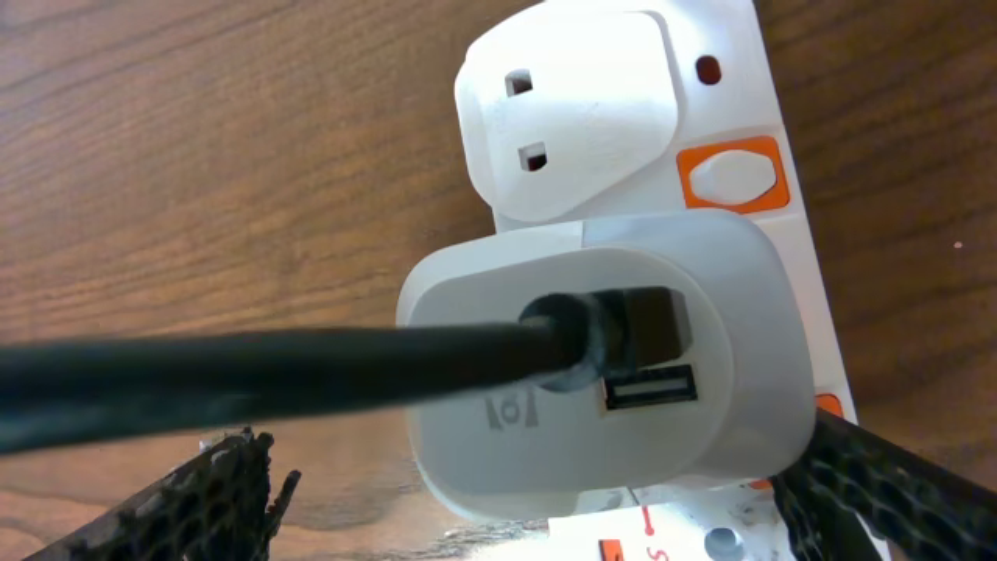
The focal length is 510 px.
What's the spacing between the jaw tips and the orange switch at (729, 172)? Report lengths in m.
0.075
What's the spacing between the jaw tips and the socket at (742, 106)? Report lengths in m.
0.088
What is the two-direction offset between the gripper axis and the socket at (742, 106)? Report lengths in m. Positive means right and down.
0.052, -0.060
